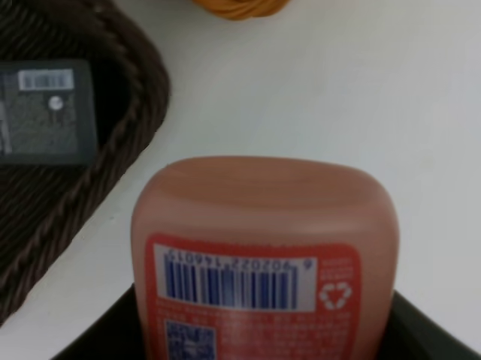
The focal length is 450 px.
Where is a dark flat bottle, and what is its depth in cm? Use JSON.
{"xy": [46, 113], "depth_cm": 25.6}
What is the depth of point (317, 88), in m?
0.291
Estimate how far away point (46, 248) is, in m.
0.221
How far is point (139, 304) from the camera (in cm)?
9.5
